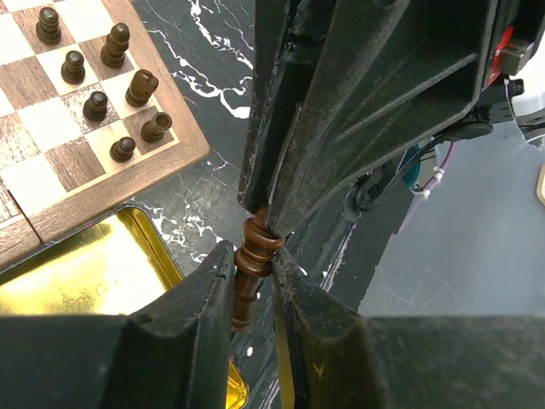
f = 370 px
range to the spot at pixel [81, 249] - 26 centimetres
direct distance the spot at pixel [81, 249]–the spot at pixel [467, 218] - 50 centimetres
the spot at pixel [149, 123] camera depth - 26 centimetres
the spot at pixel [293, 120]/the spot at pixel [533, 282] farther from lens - the spot at pixel [533, 282]
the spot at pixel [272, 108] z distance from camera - 11 centimetres
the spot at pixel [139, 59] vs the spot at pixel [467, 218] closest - the spot at pixel [139, 59]
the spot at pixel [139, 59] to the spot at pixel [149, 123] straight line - 6 centimetres
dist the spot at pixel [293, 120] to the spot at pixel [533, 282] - 68 centimetres
